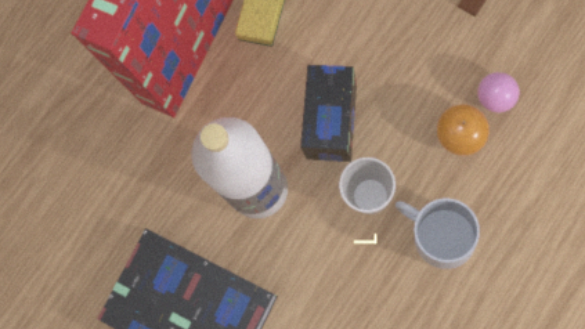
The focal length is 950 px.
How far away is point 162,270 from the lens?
1339 millimetres

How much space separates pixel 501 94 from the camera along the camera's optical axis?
1.312 meters

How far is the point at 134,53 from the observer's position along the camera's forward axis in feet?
3.908

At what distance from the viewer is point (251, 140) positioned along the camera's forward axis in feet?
3.736

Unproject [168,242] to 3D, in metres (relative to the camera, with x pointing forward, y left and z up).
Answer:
(1.347, 0.175, -0.110)

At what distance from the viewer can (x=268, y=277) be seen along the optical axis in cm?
135.4

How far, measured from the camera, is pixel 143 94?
1339 mm

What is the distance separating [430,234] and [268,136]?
0.895 feet

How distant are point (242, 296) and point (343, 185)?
206mm

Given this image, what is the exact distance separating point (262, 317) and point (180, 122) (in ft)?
1.046

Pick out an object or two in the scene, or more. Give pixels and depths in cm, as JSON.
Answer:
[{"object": "box", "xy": [328, 112], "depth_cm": 131.3}, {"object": "book", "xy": [187, 308], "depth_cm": 132.3}, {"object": "sponge", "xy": [260, 14], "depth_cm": 140.9}]

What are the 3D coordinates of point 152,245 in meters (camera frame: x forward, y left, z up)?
(1.349, 0.197, -0.114)

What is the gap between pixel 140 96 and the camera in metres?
1.363

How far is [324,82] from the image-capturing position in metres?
1.323

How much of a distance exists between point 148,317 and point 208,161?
31.4cm
